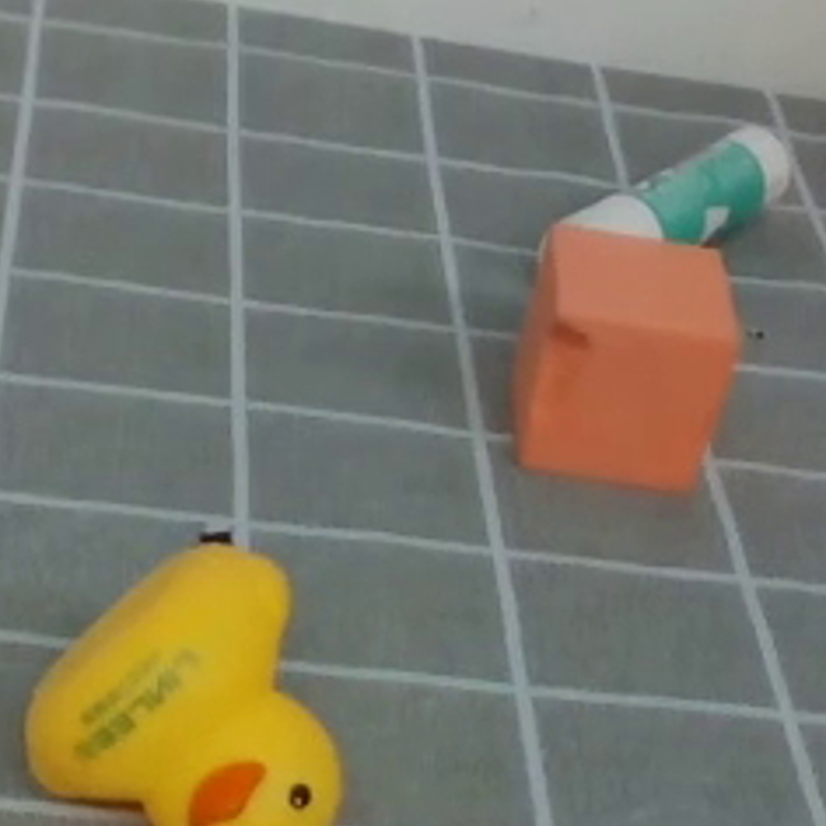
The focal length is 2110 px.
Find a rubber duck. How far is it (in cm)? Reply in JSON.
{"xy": [162, 712], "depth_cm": 32.4}
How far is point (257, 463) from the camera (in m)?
0.418
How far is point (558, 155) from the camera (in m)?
0.543
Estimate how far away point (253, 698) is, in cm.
32.8
